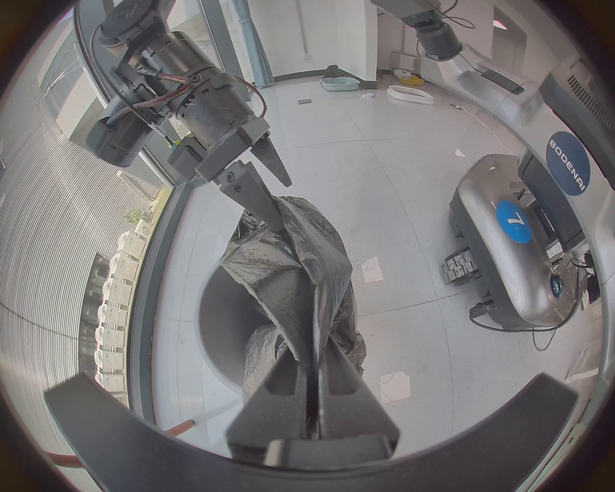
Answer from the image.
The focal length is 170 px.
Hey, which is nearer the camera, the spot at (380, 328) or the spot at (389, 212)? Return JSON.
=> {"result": "spot at (380, 328)"}
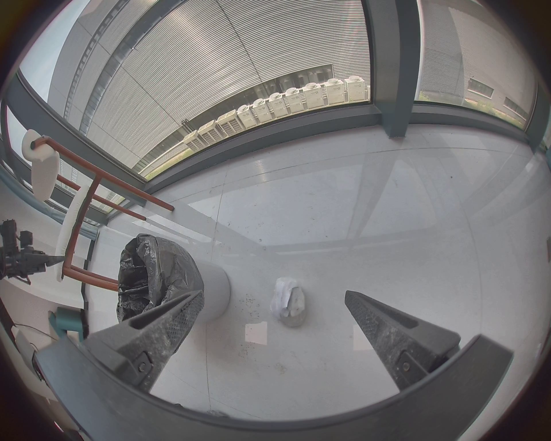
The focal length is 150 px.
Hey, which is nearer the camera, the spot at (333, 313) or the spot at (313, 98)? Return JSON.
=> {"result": "spot at (333, 313)"}
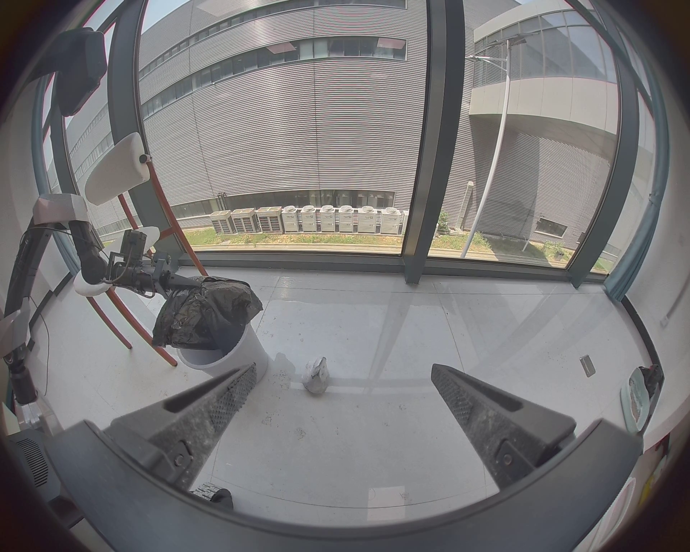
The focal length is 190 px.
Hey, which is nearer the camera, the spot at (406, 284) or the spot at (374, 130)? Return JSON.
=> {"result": "spot at (374, 130)"}
